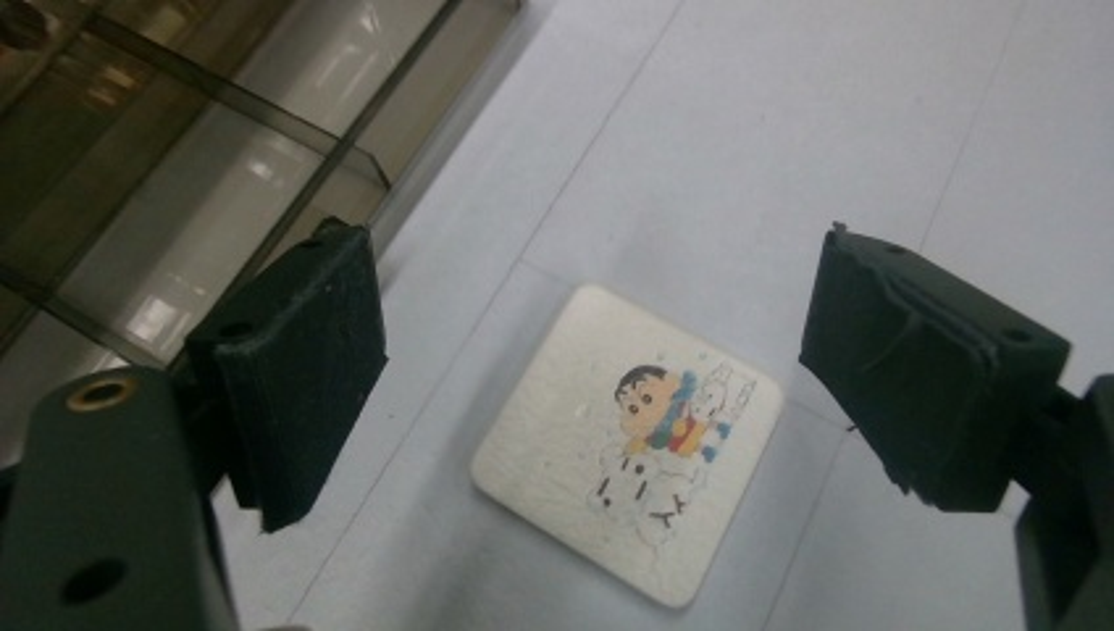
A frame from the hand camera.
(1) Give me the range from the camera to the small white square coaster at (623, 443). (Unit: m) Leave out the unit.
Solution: 0.134
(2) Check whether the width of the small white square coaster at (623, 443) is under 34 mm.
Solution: No.
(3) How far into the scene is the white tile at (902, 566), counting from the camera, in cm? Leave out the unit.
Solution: 12.6
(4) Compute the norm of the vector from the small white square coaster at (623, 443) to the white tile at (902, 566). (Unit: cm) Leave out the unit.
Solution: 6.7
